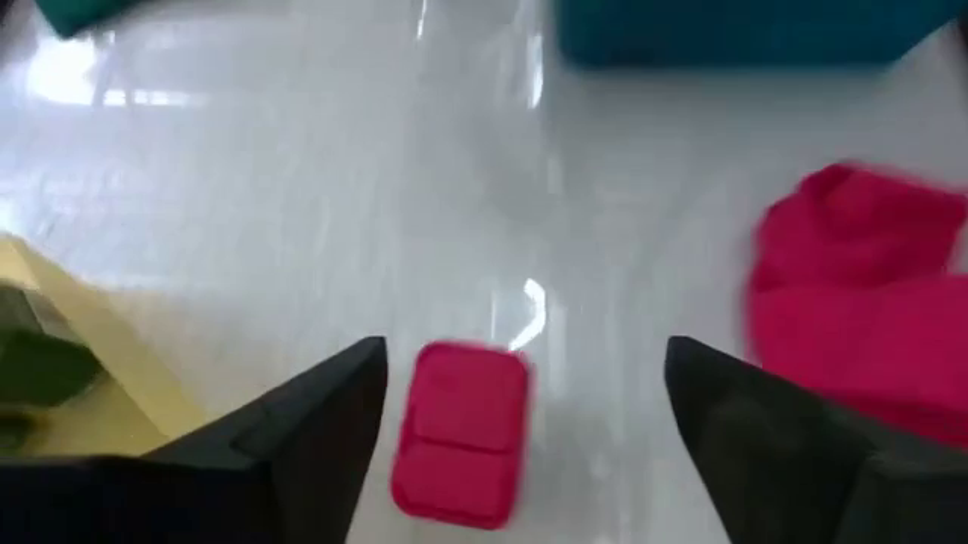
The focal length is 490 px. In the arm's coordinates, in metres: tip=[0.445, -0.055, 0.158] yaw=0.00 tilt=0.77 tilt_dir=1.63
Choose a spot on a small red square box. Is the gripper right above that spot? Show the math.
Small red square box: pixel (462, 431)
Going straight down, the gripper lands at: (529, 417)
Offset right in the image ≈ -0.025 m
Offset up in the image ≈ -0.005 m
Image right, in the arm's axes = (cos(yaw), sin(yaw)) = (cos(0.00), sin(0.00)) = (1.000, 0.000)
Image up, in the arm's axes = (-sin(yaw), cos(yaw)) = (0.000, 1.000)
Move = offset right × image right + offset up × image up = -0.025 × (1.000, 0.000) + (-0.005) × (0.000, 1.000) = (-0.025, -0.005) m
Target = tip + move = (0.445, -0.055) + (-0.025, -0.005) = (0.420, -0.060) m
Length of the move = √((-0.025)² + (-0.005)²) = 0.025 m
Lined up (within 0.02 m)? 0.025 ≥ 0.02, so no
